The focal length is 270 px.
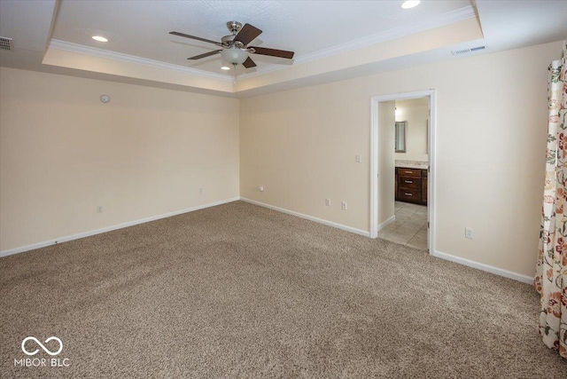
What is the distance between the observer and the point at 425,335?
206cm

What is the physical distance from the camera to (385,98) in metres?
3.80

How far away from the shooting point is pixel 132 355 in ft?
6.24

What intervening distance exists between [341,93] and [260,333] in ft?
11.8

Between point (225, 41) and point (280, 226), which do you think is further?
point (280, 226)

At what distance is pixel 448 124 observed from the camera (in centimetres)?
324

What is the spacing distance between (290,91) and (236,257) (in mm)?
3215

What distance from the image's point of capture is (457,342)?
2.00 meters

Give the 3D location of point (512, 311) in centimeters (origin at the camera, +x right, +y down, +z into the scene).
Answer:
(200, 106, 235)

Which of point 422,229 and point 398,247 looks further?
point 422,229

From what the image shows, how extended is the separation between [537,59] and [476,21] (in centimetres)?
72

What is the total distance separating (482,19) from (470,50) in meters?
0.71

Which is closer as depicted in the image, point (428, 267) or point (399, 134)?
point (428, 267)

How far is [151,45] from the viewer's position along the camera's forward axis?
3.57 m

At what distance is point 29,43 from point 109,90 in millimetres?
1663

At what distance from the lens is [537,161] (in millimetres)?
2707

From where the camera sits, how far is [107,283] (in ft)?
9.42

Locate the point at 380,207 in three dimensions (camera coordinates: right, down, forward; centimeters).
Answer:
(162, 30, 450)

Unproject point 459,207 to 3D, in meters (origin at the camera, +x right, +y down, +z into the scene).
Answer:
(2.14, 0.22, 3.27)

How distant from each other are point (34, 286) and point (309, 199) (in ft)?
12.8

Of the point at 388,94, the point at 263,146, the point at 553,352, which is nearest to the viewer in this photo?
the point at 553,352

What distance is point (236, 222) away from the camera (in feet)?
16.3

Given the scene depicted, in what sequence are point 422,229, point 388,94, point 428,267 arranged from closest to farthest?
point 428,267 → point 388,94 → point 422,229
